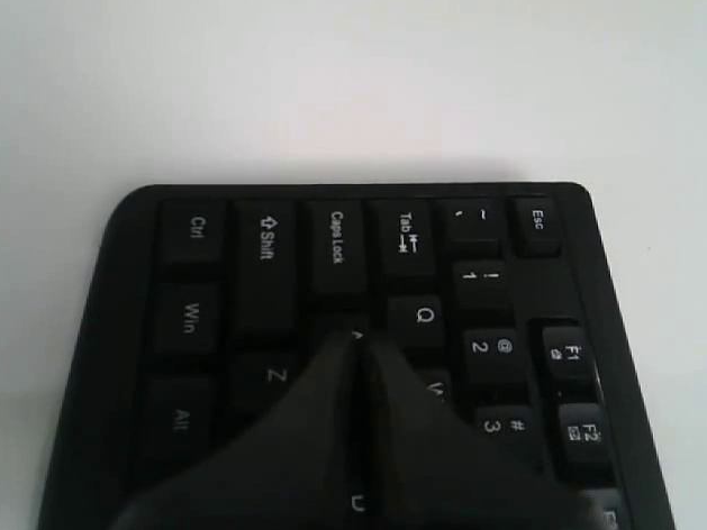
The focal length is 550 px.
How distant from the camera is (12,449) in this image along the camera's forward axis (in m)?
0.14

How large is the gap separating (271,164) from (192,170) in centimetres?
2.4

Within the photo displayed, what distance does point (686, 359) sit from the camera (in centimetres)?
16.8

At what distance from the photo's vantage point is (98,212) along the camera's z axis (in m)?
0.16

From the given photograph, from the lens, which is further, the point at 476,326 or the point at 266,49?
the point at 266,49

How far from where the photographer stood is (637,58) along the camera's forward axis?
213 millimetres

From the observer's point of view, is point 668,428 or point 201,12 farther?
point 201,12

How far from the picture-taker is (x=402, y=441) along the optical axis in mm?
72

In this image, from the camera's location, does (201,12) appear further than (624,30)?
No

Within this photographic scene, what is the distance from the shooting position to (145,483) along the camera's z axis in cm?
12.5

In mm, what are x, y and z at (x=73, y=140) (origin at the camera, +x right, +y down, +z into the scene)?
(-86, -38, 169)

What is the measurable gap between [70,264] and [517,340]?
0.402 ft

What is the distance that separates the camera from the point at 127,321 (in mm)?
139

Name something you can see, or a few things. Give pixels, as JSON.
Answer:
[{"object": "key", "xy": [331, 334]}]

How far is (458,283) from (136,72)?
0.412 feet

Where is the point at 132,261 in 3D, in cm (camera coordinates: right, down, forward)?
(-5.8, -0.1, 14.6)

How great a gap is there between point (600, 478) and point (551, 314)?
4.0 cm

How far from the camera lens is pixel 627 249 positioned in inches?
7.11
